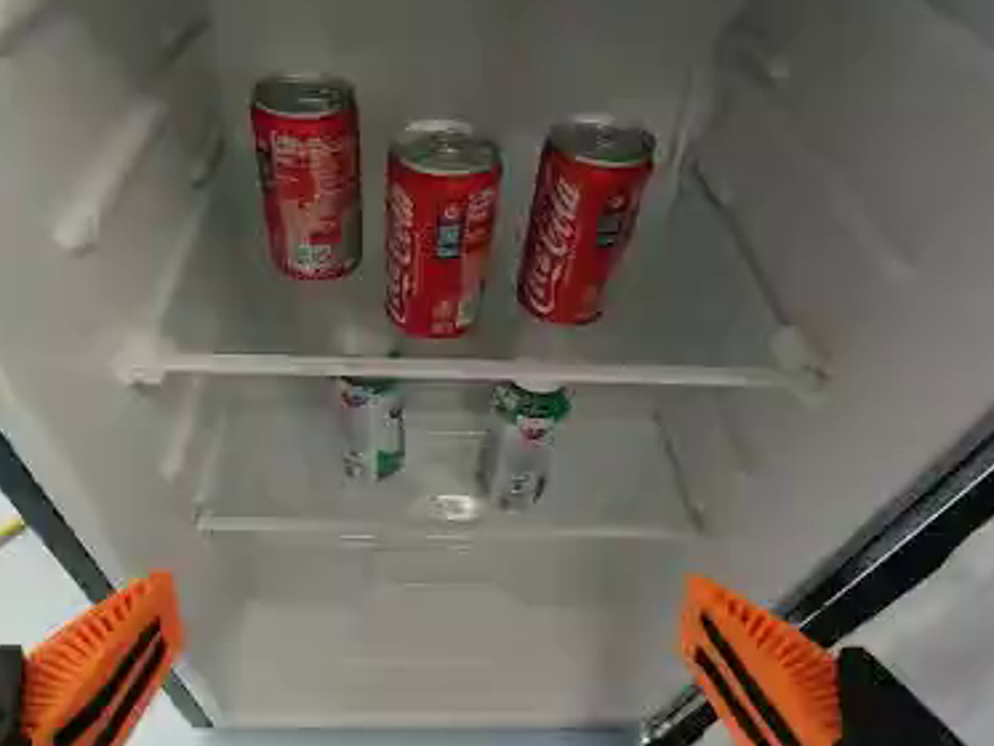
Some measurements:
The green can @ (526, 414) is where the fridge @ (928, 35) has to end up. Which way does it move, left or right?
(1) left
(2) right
1

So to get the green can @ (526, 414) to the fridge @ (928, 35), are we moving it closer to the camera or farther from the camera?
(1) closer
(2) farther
1

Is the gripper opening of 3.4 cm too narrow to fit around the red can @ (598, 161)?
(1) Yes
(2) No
1

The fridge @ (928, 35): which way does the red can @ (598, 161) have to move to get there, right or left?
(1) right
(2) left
1

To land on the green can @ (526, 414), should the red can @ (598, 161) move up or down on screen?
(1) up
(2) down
2

